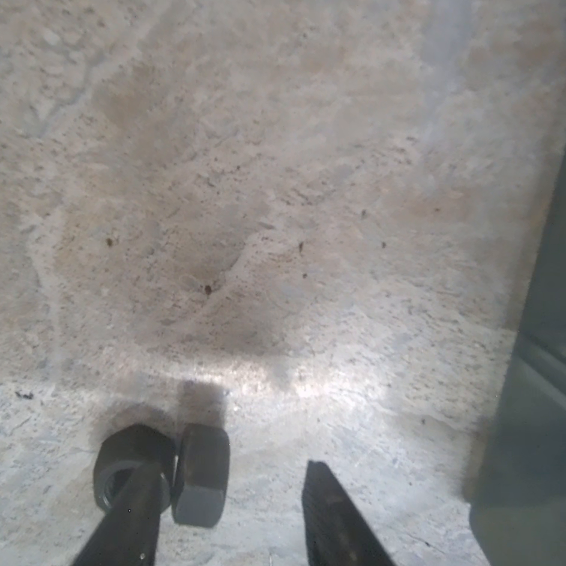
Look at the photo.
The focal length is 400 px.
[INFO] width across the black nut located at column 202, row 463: 1.3 cm.
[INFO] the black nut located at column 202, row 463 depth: 10.6 cm.
